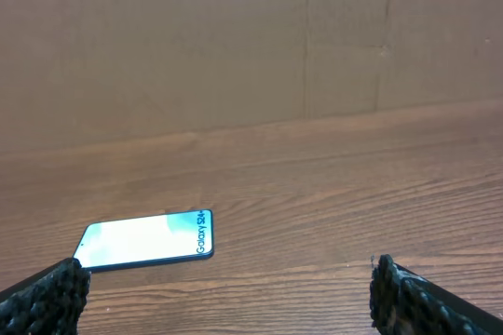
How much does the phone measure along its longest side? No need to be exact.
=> 6in.
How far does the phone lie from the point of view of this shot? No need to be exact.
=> 14in.
